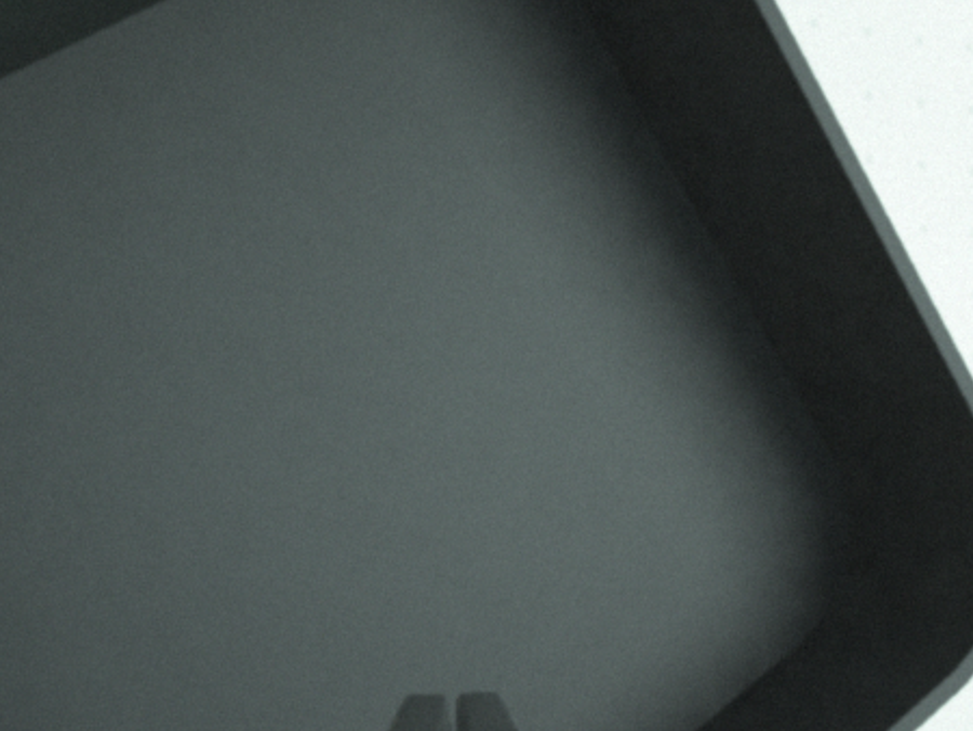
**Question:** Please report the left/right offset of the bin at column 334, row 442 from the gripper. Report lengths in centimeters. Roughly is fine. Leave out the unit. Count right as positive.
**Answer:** -3

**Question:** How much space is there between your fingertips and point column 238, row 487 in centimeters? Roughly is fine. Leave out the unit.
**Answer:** 18

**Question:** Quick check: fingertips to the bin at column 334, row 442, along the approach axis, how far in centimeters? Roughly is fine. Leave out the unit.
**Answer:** 18

